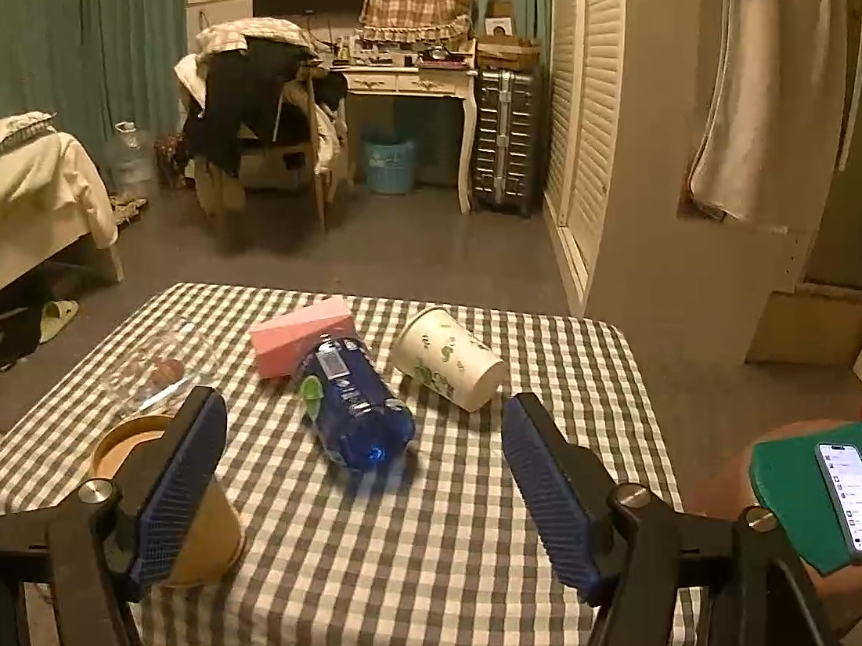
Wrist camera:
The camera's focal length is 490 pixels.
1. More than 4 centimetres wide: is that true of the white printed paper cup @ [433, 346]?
yes
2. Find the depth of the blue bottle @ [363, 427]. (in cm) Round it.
32 centimetres
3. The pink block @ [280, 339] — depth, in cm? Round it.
42 centimetres
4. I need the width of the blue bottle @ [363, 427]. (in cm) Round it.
6 centimetres
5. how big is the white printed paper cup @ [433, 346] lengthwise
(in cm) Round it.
10 centimetres
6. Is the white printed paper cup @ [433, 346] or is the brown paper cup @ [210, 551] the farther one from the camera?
the white printed paper cup
